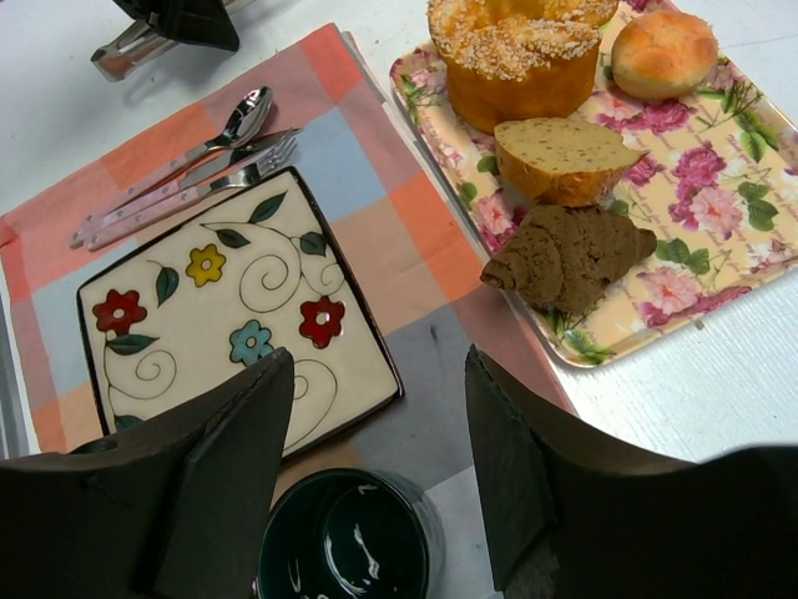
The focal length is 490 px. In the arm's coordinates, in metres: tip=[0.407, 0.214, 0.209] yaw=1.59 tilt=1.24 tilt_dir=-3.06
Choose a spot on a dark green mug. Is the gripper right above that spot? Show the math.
Dark green mug: pixel (350, 533)
Going straight down, the gripper lands at: (442, 427)
Offset right in the image ≈ -0.056 m
Offset up in the image ≈ -0.065 m
Image right, in the arm's axes = (cos(yaw), sin(yaw)) = (cos(1.59), sin(1.59)) = (-0.019, 1.000)
Image up, in the arm's axes = (-sin(yaw), cos(yaw)) = (-1.000, -0.019)
Move = offset right × image right + offset up × image up = -0.056 × (-0.019, 1.000) + (-0.065) × (-1.000, -0.019) = (0.066, -0.055) m
Goal = tip + move = (0.407, 0.214) + (0.066, -0.055) = (0.473, 0.159) m
Length of the move = √(0.066² + (-0.055)²) = 0.086 m
Lined up (within 0.02 m)? 0.086 ≥ 0.02, so no
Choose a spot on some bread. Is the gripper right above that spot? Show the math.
Bread: pixel (561, 161)
Going straight down, the gripper lands at: (442, 427)
Offset right in the image ≈ 0.082 m
Offset up in the image ≈ 0.142 m
Image right, in the arm's axes = (cos(yaw), sin(yaw)) = (cos(1.59), sin(1.59)) = (-0.019, 1.000)
Image up, in the arm's axes = (-sin(yaw), cos(yaw)) = (-1.000, -0.019)
Move = offset right × image right + offset up × image up = 0.082 × (-0.019, 1.000) + 0.142 × (-1.000, -0.019) = (-0.144, 0.079) m
Goal = tip + move = (0.407, 0.214) + (-0.144, 0.079) = (0.263, 0.293) m
Length of the move = √((-0.144)² + 0.079²) = 0.164 m
Lined up (within 0.02 m)? 0.164 ≥ 0.02, so no
